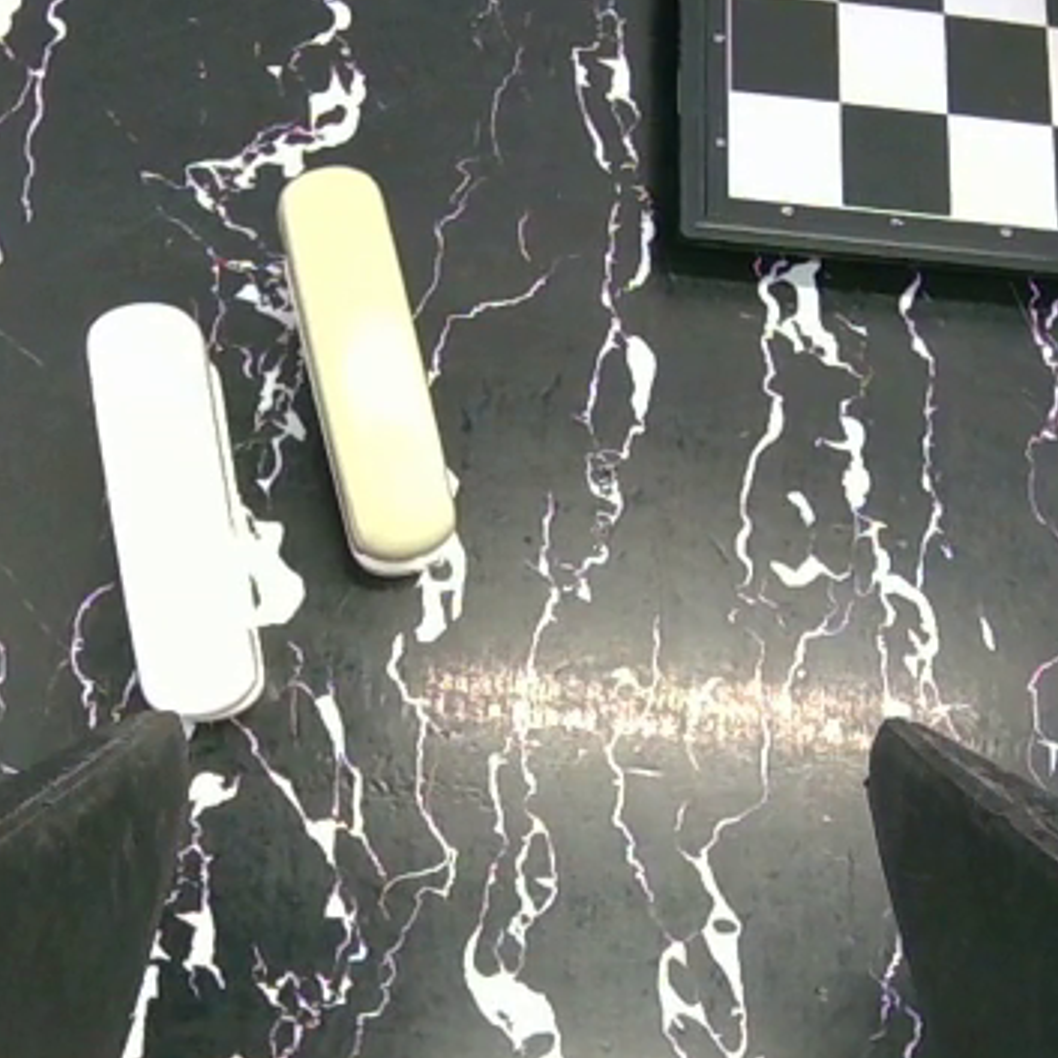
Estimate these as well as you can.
**Question:** Give me a length estimate for the long white rounded plastic stapler seen at (181,531).
A: 18.1cm
B: 6.1cm
C: 10.5cm
D: 3.5cm
**Answer:** C

**Question:** check: width of the long white rounded plastic stapler seen at (181,531) < 1.8cm?
A: Yes
B: No
**Answer:** B

**Question:** i need the depth for the long white rounded plastic stapler seen at (181,531)
A: 29.1cm
B: 45.5cm
**Answer:** A

